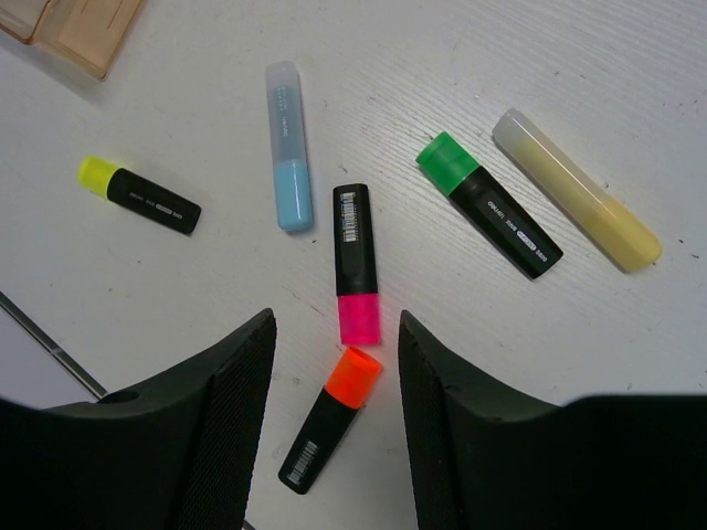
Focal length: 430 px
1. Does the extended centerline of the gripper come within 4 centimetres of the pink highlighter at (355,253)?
no
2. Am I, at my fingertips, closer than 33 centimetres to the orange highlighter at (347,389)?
yes
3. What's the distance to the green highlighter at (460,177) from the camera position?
~26.4 centimetres
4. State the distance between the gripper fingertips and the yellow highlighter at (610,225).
~18.2 centimetres
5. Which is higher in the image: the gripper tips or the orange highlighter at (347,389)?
the gripper tips
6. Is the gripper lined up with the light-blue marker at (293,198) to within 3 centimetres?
no
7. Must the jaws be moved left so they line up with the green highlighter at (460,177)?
no
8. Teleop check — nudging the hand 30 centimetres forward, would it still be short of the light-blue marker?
no
